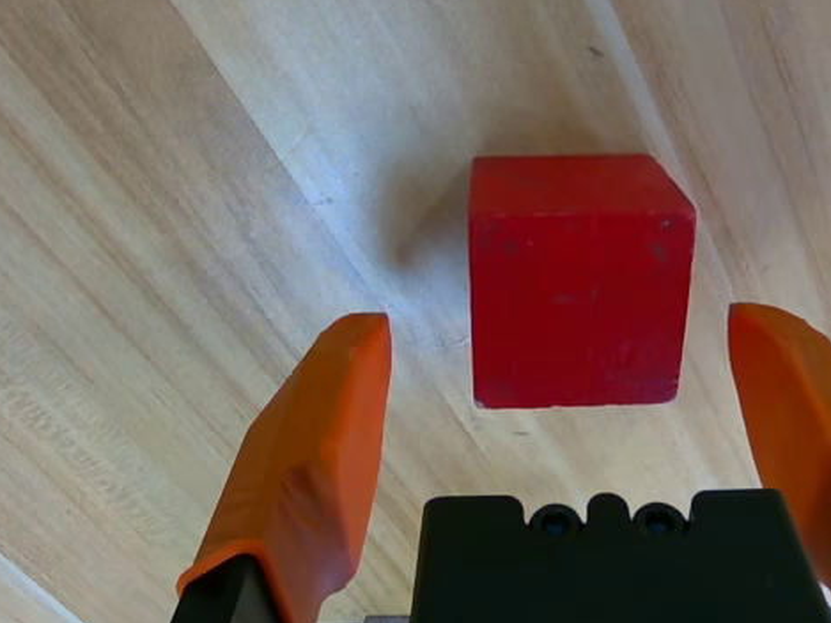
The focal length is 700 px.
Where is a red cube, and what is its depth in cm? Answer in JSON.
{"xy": [576, 278], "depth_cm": 12.4}
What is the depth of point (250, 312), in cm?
16.9
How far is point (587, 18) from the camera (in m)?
0.143
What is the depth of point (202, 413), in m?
0.181
